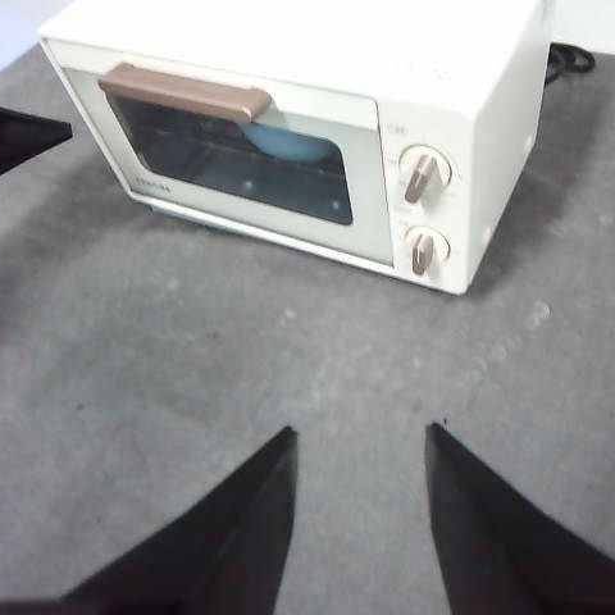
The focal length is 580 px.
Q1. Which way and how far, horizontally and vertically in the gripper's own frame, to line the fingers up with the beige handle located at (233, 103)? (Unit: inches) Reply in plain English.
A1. The alignment correction needed for the beige handle located at (233, 103) in the end effector's frame is 3.3 in to the left and 2.3 in up.

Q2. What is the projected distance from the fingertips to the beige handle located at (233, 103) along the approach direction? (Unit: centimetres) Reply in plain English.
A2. Along the tool axis, the beige handle located at (233, 103) sits beyond the tool tip by 30.8 cm.

